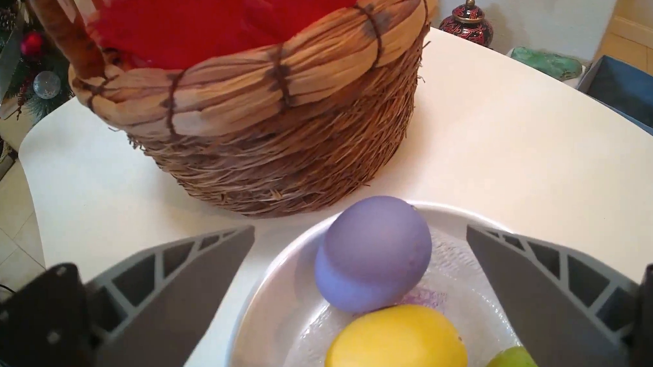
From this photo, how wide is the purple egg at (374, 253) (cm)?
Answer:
5.1
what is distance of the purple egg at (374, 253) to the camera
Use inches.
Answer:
4.4
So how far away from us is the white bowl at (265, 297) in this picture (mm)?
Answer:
122
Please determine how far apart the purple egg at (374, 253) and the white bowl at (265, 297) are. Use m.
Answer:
0.050
